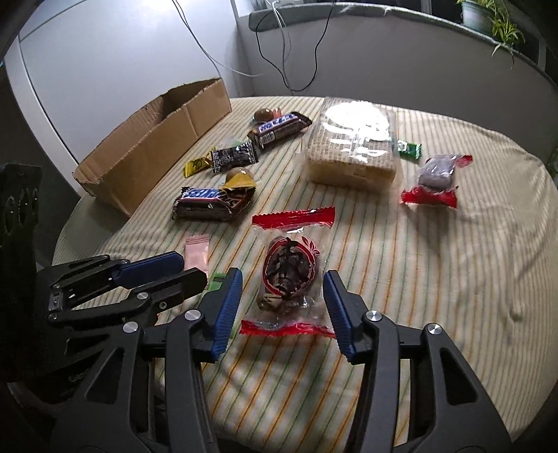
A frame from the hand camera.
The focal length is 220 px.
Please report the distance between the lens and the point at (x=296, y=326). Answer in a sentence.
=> It's roughly 10.7 cm from the lens.
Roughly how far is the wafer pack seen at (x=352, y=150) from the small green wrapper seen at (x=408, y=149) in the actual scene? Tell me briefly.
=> Estimated: 8.8 cm.
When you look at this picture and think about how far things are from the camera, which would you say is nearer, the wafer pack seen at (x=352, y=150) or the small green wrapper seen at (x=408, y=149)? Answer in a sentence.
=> I'd say the wafer pack.
